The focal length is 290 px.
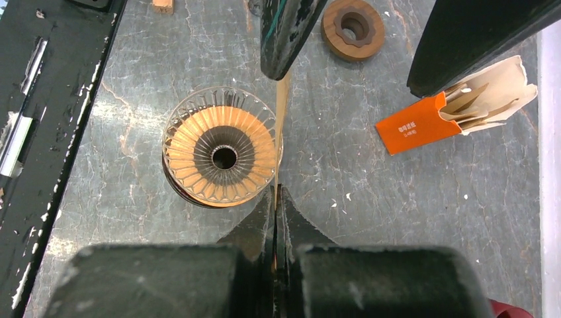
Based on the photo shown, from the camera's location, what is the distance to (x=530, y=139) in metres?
0.501

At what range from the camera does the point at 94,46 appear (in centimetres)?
36.0

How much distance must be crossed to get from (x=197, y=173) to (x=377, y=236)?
27.2cm

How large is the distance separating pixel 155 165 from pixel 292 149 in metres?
0.179

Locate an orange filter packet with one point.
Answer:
(457, 109)

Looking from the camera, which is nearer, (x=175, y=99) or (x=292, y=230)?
(x=292, y=230)

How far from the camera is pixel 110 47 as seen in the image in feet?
1.213

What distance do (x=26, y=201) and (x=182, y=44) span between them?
263 mm

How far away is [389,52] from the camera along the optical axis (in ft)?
1.518

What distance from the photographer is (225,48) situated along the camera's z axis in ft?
1.314

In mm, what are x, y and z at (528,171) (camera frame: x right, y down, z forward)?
(429, 21, 487)

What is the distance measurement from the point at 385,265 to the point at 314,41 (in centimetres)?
44.8

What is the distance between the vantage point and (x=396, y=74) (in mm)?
459

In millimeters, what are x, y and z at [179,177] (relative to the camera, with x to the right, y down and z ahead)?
(-92, 17, 265)

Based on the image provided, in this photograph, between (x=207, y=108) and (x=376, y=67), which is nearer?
(x=207, y=108)

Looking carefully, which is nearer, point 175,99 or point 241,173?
point 241,173

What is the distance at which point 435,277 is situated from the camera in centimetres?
3.2

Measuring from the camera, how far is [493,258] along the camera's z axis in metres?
0.442
